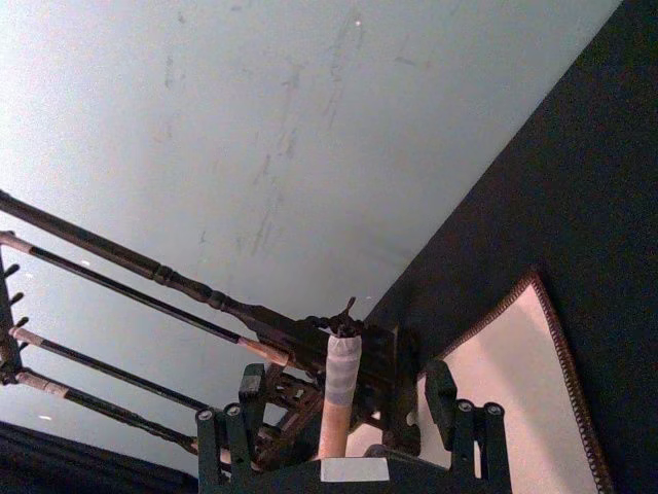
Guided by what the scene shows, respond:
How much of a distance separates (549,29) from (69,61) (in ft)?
1.312

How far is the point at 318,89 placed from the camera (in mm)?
342

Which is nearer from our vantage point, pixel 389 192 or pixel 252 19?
pixel 252 19

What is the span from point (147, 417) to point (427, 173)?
0.776 m

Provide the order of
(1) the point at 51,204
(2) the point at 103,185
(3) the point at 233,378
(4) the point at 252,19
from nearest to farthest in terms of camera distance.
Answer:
(4) the point at 252,19 → (2) the point at 103,185 → (1) the point at 51,204 → (3) the point at 233,378

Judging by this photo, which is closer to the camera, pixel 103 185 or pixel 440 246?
pixel 440 246

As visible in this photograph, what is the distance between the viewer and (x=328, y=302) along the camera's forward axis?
1.678 feet

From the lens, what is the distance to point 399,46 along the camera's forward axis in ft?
1.019

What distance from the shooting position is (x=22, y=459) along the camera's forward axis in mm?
932

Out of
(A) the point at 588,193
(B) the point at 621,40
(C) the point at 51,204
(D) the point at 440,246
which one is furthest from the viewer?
(C) the point at 51,204

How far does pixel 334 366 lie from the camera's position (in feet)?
0.594

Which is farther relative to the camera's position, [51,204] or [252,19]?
[51,204]

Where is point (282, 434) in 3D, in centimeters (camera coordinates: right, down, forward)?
(-4.3, 17.9, 38.6)

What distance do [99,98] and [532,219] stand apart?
0.390 metres

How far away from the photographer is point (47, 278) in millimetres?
581

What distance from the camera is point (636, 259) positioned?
176mm

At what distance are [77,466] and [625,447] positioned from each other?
1.156 metres

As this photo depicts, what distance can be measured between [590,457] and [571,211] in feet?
0.432

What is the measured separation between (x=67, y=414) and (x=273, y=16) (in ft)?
3.130

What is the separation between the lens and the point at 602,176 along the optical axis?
216 mm

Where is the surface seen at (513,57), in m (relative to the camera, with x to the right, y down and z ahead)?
(0.140, -0.143, 0.301)

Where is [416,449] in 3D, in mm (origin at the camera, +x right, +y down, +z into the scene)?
(60, 134, 267)

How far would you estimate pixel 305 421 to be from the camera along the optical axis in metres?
0.362
